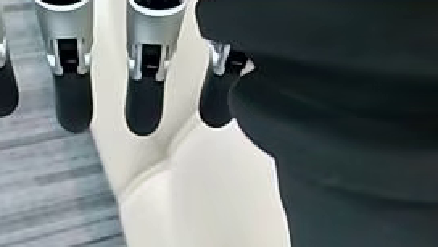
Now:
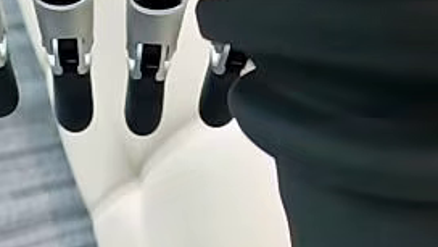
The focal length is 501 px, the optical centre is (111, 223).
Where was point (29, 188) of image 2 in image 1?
[55, 173]
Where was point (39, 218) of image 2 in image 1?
[65, 205]
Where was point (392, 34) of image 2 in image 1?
on the gripper
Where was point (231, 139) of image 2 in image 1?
hidden
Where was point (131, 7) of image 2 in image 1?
on the gripper
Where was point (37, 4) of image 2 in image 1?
on the gripper
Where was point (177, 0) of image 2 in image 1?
on the gripper
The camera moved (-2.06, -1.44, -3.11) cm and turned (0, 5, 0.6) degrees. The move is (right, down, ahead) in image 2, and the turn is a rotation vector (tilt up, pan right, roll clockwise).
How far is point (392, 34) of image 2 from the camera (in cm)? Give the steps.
Match in image 1: it moves with the camera, so can't triangulate
Depth by eye ≈ 4.5 cm
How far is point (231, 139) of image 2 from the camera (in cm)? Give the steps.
Match in image 1: hidden, so can't triangulate
Depth by eye ≈ 34.3 cm
